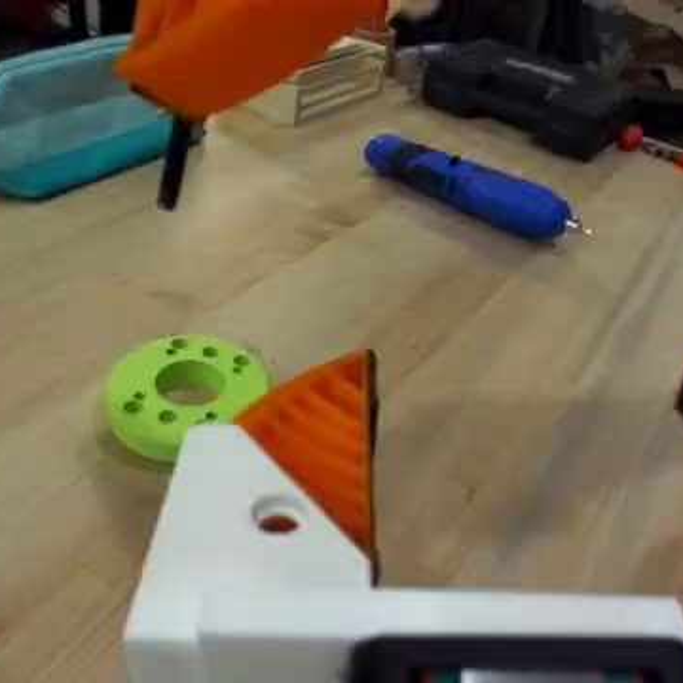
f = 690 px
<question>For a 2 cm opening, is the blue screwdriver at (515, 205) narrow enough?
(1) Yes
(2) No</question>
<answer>(2) No</answer>
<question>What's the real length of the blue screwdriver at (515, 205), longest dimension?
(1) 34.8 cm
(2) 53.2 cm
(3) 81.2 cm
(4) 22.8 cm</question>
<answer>(4) 22.8 cm</answer>
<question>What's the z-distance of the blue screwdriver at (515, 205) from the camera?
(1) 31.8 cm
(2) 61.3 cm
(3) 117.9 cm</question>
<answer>(2) 61.3 cm</answer>
